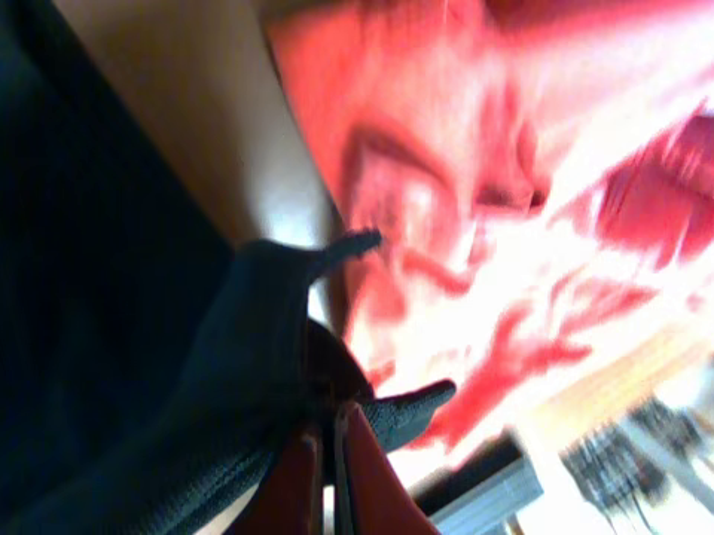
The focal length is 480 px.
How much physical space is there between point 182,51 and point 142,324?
0.115m

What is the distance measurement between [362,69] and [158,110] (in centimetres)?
7.9

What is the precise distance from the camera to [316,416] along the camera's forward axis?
0.286 feet

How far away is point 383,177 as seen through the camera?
171 millimetres

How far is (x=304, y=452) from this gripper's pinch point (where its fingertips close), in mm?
24

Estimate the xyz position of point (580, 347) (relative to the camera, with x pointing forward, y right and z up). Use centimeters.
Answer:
(25.9, 11.6, -4.2)

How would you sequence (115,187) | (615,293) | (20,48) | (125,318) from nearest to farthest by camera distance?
1. (20,48)
2. (115,187)
3. (125,318)
4. (615,293)

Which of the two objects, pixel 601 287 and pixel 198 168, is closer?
pixel 198 168

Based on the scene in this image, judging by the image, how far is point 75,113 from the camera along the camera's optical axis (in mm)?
168

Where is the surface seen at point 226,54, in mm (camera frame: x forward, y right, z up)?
(177, -49, 80)

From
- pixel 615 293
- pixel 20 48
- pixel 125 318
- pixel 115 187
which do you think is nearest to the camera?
pixel 20 48

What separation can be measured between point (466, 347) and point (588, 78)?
0.512 ft

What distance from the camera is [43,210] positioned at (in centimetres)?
17.8

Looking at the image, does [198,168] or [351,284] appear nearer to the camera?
[198,168]

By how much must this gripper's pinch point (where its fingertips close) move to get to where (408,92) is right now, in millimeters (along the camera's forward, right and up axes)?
(68, 23, 93)

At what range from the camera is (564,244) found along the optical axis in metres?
0.236

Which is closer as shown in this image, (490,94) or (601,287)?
(490,94)

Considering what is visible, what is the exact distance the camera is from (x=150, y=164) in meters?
0.185

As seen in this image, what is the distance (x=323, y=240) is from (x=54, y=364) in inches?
5.13

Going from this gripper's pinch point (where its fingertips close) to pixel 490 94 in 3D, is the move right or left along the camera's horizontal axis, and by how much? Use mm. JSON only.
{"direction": "right", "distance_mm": 50}

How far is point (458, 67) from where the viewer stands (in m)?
0.157

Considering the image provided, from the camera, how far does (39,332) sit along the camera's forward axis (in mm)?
193

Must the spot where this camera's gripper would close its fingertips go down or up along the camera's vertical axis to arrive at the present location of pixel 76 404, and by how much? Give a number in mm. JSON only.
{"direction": "down", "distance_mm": 27}

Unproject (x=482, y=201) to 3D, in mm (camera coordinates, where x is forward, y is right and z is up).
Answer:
(178, 45, 24)

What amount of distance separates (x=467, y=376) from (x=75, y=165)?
0.224 metres

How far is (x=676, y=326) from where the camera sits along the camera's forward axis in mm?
356

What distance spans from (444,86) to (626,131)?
8.0cm
